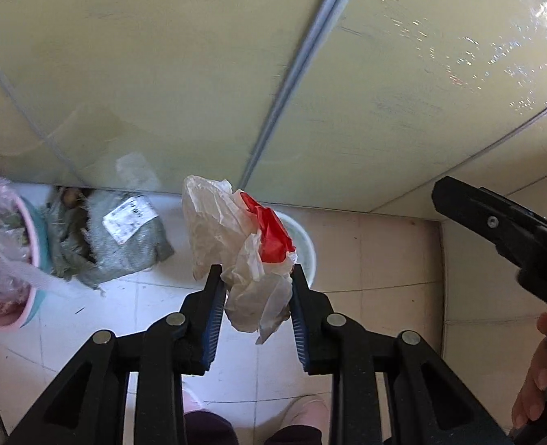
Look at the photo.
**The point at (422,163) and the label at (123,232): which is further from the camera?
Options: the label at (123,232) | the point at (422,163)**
the label at (123,232)

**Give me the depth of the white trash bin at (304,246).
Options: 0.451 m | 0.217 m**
0.451 m

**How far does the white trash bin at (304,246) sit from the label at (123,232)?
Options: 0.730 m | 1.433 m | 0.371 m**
0.371 m

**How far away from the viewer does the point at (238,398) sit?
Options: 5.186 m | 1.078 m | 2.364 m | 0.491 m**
0.491 m

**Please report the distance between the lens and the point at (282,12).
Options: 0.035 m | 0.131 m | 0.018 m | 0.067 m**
0.131 m

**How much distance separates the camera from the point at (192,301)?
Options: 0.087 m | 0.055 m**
0.087 m

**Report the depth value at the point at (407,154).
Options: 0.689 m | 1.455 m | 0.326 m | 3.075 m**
0.326 m

